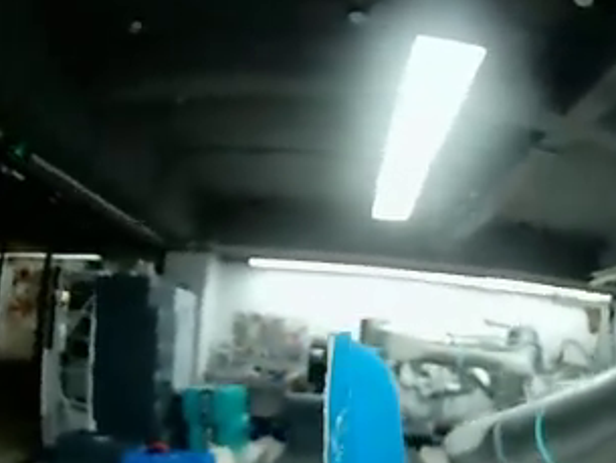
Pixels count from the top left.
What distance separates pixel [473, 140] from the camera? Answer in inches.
148.0 in.

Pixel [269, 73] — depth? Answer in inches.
117.0 in.

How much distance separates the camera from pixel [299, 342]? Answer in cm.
643.2 cm.

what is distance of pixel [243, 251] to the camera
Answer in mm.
6539 mm.

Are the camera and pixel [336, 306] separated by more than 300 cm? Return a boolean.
True

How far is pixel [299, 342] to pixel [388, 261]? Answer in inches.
72.8 in.

